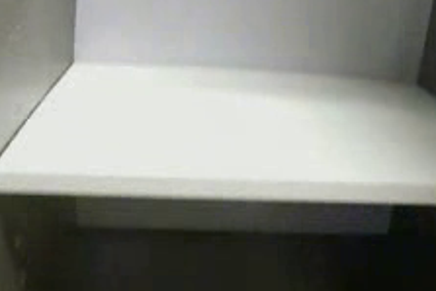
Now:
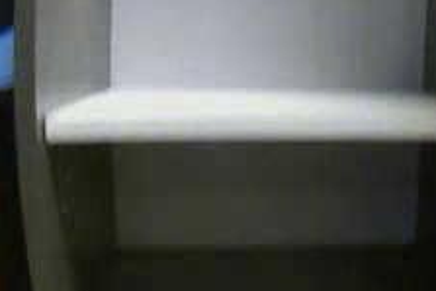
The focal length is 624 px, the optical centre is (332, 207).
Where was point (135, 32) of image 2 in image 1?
[103, 4]
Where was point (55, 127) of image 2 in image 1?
[4, 179]
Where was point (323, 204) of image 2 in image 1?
hidden
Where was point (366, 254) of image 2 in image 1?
[336, 257]
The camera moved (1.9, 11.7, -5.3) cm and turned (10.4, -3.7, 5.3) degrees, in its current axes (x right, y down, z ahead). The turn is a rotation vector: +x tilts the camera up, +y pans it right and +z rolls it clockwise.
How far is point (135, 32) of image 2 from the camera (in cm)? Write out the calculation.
Same point in image 1: (103, 4)
Lens distortion: too large to triangulate
Depth ≈ 65.1 cm
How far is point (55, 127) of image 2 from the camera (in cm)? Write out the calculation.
Same point in image 1: (4, 179)
Lens distortion: too large to triangulate
Depth ≈ 38.7 cm
